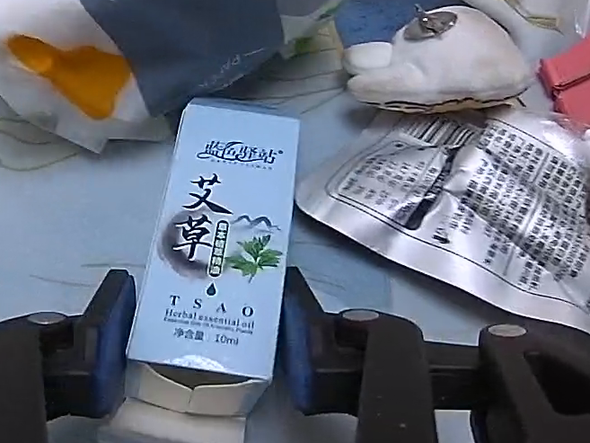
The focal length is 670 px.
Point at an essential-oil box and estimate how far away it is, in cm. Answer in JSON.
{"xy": [206, 314], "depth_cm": 13.1}
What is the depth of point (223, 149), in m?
0.159
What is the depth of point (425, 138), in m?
0.192
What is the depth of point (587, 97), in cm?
20.2
